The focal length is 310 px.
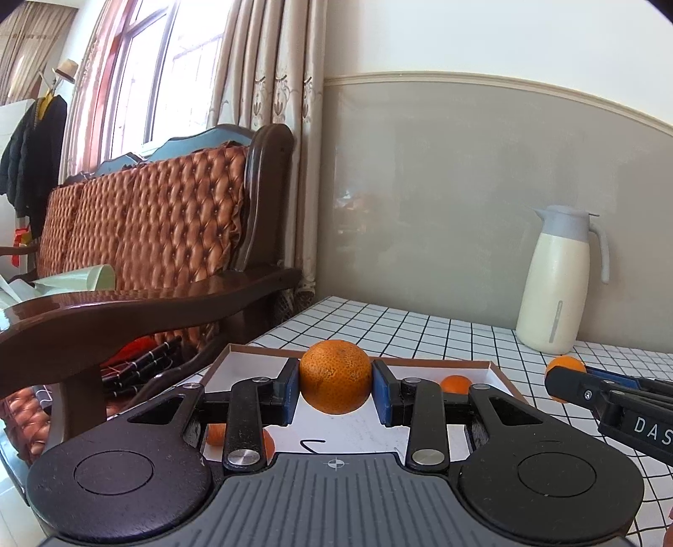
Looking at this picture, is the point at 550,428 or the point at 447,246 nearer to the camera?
the point at 550,428

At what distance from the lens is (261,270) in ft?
2.06

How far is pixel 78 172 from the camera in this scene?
1073 mm

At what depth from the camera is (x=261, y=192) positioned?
61.6cm

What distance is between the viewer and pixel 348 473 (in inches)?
2.21

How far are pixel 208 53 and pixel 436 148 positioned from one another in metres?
1.12

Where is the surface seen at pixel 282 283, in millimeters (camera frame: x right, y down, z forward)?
(-113, -16, 657)

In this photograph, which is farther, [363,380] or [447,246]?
[447,246]

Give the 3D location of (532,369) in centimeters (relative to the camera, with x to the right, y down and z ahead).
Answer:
(31.5, 12.5, 42.5)

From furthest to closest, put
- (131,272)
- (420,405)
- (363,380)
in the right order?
(131,272)
(363,380)
(420,405)

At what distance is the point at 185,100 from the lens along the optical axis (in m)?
1.05

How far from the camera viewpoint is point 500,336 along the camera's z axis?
55.6cm

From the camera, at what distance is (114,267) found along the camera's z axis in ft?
2.50

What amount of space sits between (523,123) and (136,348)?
951 millimetres

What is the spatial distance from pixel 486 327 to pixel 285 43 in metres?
0.83

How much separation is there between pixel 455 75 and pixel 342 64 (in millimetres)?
292

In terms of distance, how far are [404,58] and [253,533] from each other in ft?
2.76

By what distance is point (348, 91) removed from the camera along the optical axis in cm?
65.9

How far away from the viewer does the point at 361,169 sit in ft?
2.27

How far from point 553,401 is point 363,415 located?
0.882 ft

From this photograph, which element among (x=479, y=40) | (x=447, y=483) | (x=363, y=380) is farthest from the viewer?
(x=479, y=40)

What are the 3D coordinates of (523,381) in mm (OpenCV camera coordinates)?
(275, 132, 391)
